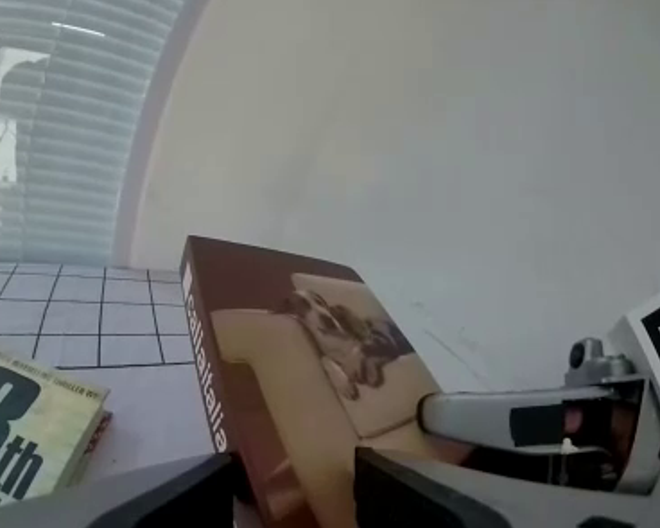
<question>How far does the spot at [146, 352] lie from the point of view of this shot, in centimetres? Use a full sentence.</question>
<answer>The depth of the spot at [146, 352] is 24.3 centimetres.</answer>
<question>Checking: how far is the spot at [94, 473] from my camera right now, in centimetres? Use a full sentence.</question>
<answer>The spot at [94, 473] sits 11.1 centimetres from the camera.</answer>
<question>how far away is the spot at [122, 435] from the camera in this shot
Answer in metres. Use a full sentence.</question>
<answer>Along the camera's viewing axis, the spot at [122, 435] is 0.150 metres out.</answer>
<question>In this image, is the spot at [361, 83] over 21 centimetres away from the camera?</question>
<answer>yes</answer>
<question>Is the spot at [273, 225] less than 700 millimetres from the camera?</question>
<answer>yes</answer>
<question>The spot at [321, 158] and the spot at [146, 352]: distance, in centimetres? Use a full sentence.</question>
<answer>The distance of the spot at [321, 158] from the spot at [146, 352] is about 42.9 centimetres.</answer>
